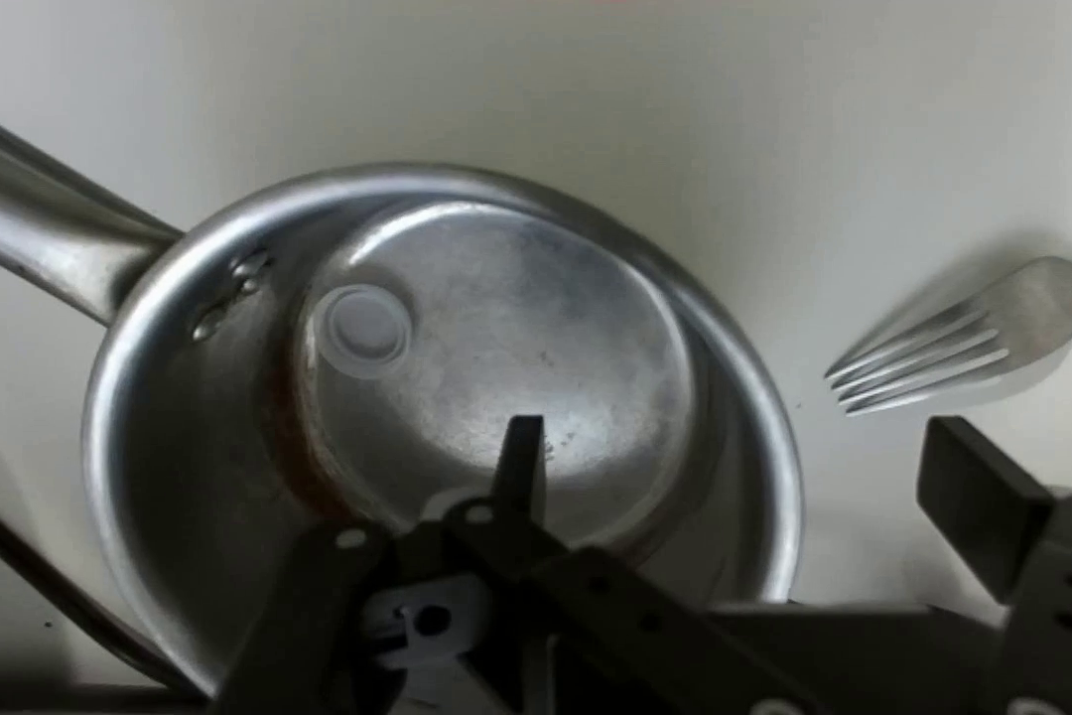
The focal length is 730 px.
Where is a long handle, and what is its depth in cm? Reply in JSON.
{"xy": [50, 218], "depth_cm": 14.4}
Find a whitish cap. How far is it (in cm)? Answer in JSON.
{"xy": [362, 334], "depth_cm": 22.8}
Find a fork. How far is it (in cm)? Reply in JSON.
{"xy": [1042, 308], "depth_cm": 21.6}
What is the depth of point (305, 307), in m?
0.219
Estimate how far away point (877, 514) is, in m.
0.254
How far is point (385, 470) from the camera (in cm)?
24.5
